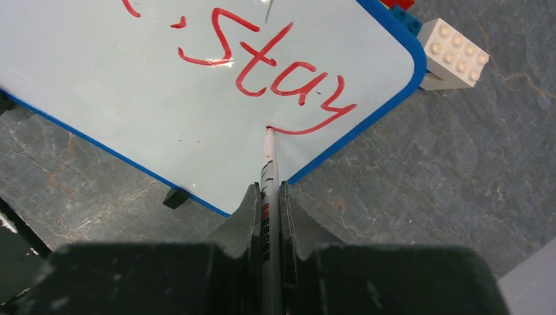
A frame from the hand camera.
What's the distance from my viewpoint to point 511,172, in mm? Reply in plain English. 387 mm or so.
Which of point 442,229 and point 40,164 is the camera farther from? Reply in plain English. Point 442,229, it's more distant.
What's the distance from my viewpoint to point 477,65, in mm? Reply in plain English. Estimated at 250 mm.
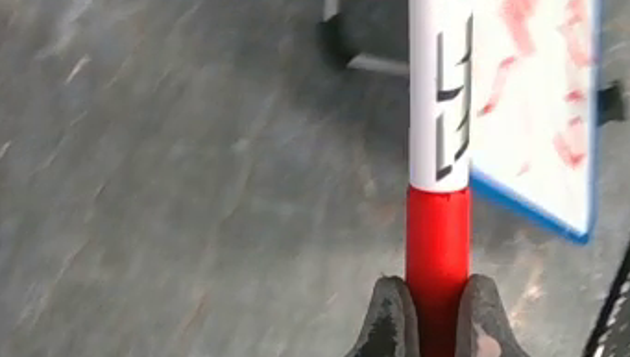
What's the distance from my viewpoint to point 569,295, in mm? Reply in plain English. 417 mm or so.
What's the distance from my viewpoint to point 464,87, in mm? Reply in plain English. Estimated at 127 mm.
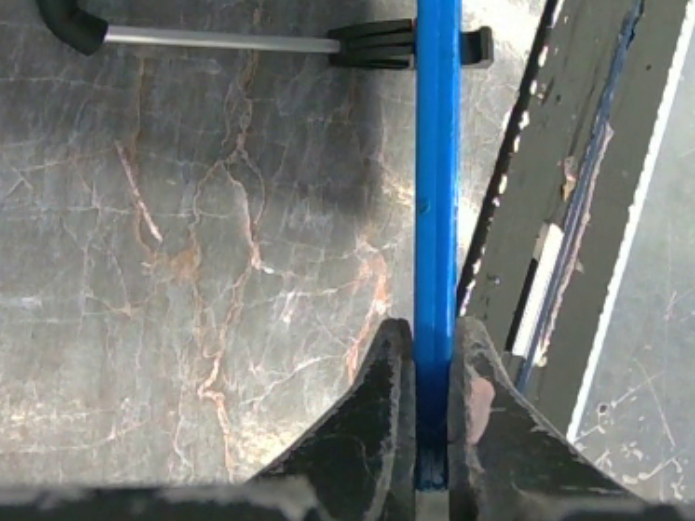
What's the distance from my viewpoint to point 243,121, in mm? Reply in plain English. 280 mm or so.
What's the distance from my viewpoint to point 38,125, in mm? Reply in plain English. Estimated at 237 mm.
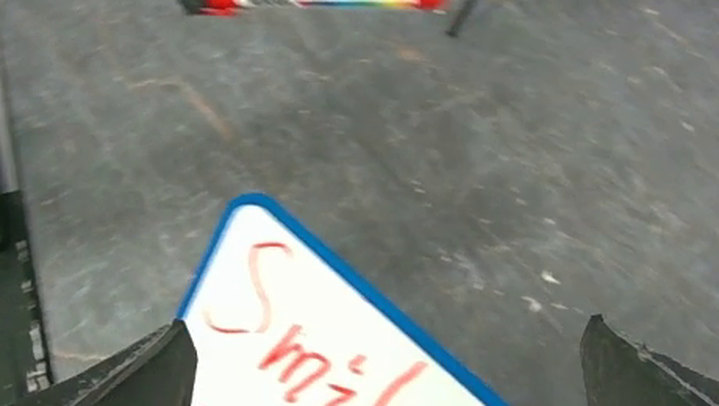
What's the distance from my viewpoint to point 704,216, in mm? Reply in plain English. 493 mm or so.
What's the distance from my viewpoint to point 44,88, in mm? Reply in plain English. Estimated at 600 mm.
